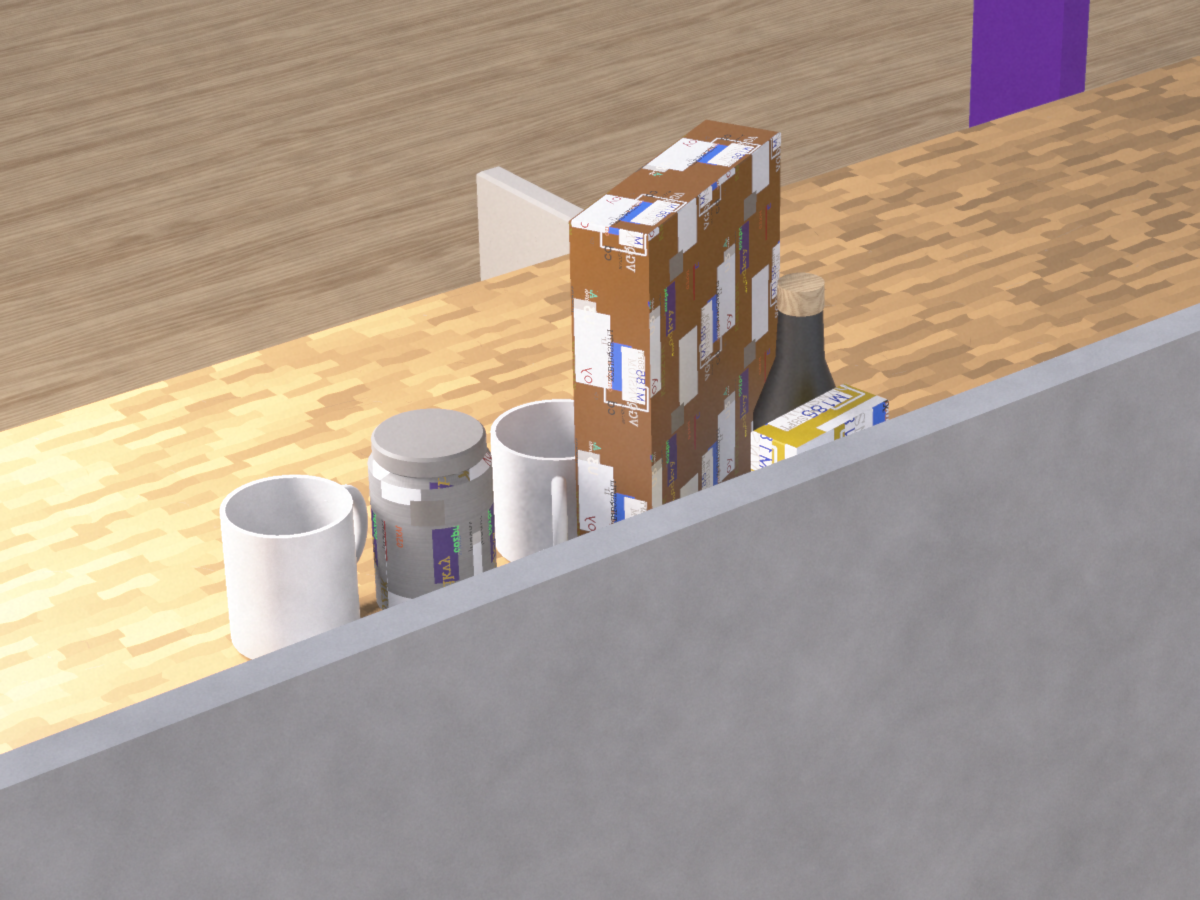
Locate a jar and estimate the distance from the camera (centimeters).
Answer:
(430, 503), 192.4 centimeters

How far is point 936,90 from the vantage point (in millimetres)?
4649

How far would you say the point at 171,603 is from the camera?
2015mm

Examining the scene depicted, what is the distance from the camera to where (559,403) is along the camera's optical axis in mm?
2077

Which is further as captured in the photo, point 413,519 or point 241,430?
point 241,430

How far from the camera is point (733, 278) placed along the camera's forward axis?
1992 mm

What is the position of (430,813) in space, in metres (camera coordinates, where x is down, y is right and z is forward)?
(0.138, -0.064, 1.136)

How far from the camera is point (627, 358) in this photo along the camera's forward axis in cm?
190.9

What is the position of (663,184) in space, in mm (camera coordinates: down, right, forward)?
(-172, 41, 1934)

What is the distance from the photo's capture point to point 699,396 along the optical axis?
198.1 cm

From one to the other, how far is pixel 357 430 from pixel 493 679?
112.2cm

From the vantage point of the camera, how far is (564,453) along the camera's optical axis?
2.095 m

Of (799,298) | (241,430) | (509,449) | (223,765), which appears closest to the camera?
(223,765)

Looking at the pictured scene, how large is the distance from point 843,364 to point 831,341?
0.140ft

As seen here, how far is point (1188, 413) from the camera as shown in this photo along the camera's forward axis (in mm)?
1329

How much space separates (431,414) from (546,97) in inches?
107.79

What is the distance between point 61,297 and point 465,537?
2189mm
